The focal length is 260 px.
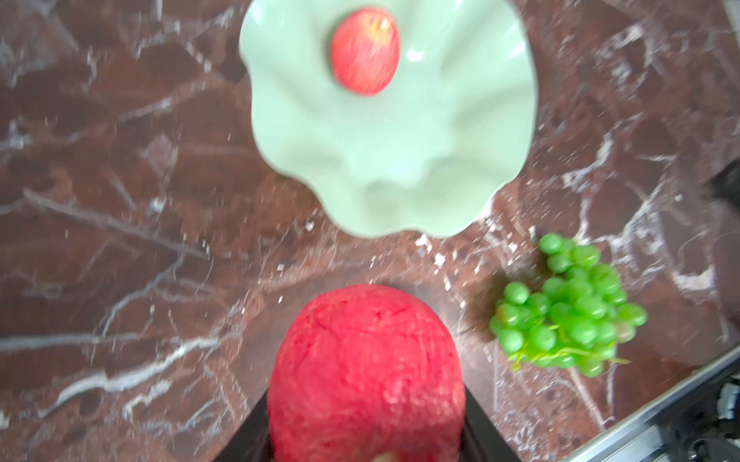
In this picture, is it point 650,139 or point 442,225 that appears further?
point 650,139

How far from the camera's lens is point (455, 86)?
0.829 feet

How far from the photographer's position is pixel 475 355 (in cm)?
25.3

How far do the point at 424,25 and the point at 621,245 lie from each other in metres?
0.310

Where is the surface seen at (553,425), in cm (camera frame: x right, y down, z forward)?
(18.7, 18.5, 26.2)

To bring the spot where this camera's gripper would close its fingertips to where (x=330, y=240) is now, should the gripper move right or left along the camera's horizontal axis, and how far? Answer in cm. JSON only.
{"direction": "left", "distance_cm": 3.4}

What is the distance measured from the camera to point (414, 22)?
238mm

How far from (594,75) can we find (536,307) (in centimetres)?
27.4

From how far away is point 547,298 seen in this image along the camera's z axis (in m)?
0.234

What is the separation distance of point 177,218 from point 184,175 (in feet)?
0.114

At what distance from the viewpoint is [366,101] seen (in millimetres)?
246

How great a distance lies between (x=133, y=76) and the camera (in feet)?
0.718

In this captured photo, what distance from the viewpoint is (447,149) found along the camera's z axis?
0.256m

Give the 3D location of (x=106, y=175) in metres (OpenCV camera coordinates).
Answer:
(-0.213, -0.041, 0.210)

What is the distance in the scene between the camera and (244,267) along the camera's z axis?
8.76 inches

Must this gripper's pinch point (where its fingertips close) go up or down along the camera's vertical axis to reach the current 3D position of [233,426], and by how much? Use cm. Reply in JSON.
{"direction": "down", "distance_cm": 9.9}

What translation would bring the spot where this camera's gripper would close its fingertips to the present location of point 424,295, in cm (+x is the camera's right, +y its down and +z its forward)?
(5.4, 0.8, 15.5)

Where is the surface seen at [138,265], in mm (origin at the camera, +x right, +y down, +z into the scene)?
(-186, 27, 209)

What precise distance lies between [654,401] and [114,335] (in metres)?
0.530

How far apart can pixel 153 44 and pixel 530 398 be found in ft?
1.528

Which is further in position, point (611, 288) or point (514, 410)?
point (514, 410)

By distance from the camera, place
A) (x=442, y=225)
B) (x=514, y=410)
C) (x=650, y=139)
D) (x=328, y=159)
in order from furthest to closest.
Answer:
1. (x=650, y=139)
2. (x=514, y=410)
3. (x=328, y=159)
4. (x=442, y=225)

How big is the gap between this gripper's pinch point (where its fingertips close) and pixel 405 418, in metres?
0.042

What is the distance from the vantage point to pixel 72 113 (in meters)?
0.209

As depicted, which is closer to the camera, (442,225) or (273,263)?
(442,225)

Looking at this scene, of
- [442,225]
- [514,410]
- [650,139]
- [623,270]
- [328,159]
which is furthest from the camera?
[650,139]

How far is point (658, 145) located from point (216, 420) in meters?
0.546
